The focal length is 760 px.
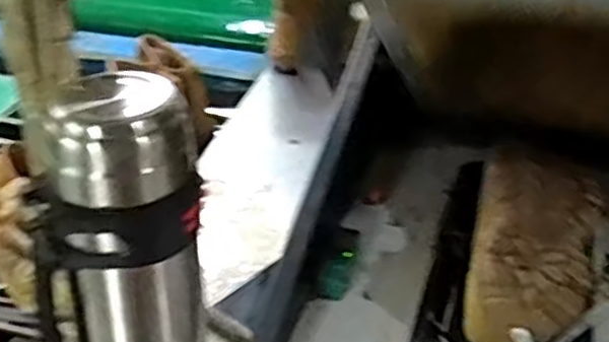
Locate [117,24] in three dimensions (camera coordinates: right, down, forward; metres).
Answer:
(-0.513, -0.401, 2.058)

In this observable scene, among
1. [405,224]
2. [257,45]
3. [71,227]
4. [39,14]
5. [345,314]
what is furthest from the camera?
[257,45]

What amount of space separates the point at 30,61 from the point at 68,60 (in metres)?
0.031

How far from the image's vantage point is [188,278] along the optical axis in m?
0.601

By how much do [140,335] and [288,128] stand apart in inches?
32.31

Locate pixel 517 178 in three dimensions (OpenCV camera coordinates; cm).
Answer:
(20.6, 0.7, 75.9)

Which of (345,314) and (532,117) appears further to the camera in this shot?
(532,117)

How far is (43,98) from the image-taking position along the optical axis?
0.641 metres

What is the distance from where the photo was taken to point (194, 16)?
202.7cm

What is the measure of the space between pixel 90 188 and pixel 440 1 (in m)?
0.269

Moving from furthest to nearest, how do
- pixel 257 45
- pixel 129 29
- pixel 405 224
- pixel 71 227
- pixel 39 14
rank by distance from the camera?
pixel 129 29 > pixel 257 45 > pixel 405 224 > pixel 39 14 > pixel 71 227

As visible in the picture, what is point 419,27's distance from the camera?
0.580 metres

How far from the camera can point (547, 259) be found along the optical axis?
26.40 inches

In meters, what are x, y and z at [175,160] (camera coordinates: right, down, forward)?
(-0.093, -0.007, 0.539)

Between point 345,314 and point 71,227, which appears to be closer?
point 71,227

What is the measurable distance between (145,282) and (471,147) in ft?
1.675

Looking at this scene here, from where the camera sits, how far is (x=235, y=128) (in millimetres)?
1448

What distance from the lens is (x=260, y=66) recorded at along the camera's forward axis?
5.144 ft

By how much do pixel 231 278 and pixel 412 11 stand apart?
0.557m

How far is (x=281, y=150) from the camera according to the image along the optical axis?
1326 millimetres

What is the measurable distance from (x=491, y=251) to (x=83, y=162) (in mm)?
352

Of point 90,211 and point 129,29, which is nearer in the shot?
point 90,211

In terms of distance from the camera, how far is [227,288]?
0.991m
